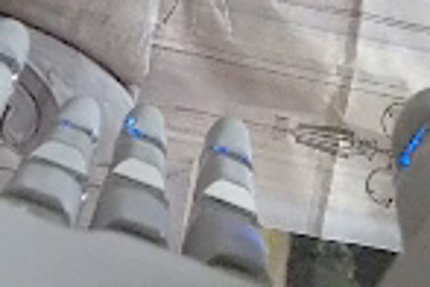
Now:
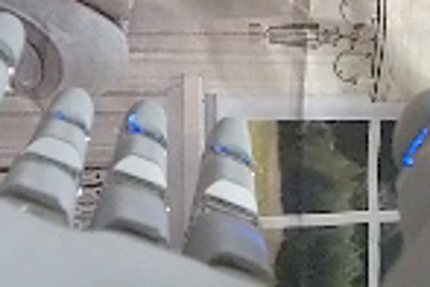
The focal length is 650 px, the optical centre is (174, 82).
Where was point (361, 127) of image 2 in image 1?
[387, 258]
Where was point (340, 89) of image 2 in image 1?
[370, 210]
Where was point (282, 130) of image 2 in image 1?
[295, 244]
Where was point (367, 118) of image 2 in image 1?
[396, 250]
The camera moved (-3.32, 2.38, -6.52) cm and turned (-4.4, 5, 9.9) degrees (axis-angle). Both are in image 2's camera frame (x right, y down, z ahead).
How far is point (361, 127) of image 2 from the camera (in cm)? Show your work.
Match in image 1: (387, 258)
Lens distortion: small, but non-square pixels can throw off triangulation
Depth by eye ≈ 61.4 cm
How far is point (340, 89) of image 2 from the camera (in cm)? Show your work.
Match in image 1: (370, 210)
Lens distortion: small, but non-square pixels can throw off triangulation
Depth by eye ≈ 60.5 cm
